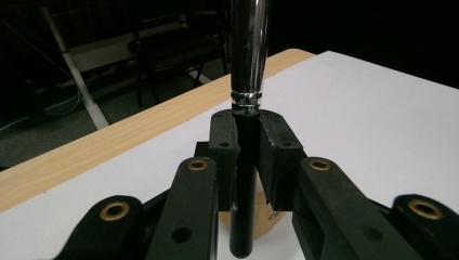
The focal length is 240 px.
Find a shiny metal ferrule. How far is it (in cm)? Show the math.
Location: (253, 40)
Edge pixels: (231, 55), (265, 57)
Apparent size = √((265 − 231)² + (57 − 55)²) = 34 px
True size ≈ 1.3 cm
Depth = focal length × true size / apparent size = 240 × 1.3 / 34 = 9.2 cm
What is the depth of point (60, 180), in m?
0.304
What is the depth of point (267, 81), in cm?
44.4
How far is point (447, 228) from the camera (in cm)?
5.4
